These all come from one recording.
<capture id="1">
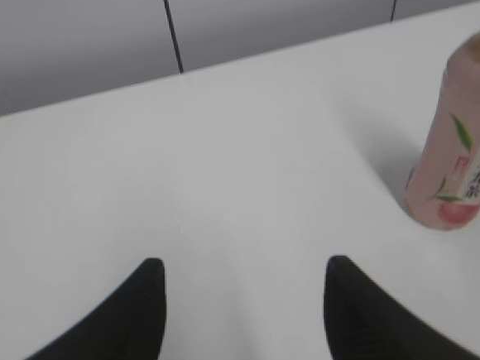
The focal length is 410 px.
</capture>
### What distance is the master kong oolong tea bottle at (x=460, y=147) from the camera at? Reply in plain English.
I'd estimate 30.1 centimetres.

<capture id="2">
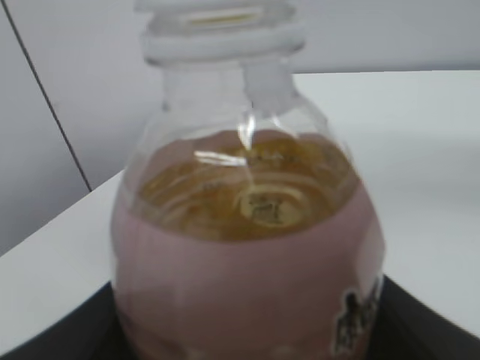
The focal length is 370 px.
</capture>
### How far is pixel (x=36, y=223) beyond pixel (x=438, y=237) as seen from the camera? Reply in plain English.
About 20.7 centimetres.

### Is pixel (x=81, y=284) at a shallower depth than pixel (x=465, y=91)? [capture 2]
yep

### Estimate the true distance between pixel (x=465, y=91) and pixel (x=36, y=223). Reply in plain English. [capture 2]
Looks like 56.4 centimetres.

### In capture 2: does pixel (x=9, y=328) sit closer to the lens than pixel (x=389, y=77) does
yep

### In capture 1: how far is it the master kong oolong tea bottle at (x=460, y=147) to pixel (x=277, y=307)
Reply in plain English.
It comes to 18.6 centimetres.

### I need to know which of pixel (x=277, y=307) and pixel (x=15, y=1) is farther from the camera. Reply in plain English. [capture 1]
Pixel (x=15, y=1) is the farther one.

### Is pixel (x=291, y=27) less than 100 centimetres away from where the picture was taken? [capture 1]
yep

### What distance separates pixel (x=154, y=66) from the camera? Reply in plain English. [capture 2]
About 55.5 centimetres from the camera.

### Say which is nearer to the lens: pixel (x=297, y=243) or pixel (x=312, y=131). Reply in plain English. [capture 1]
Pixel (x=297, y=243) is nearer the lens.

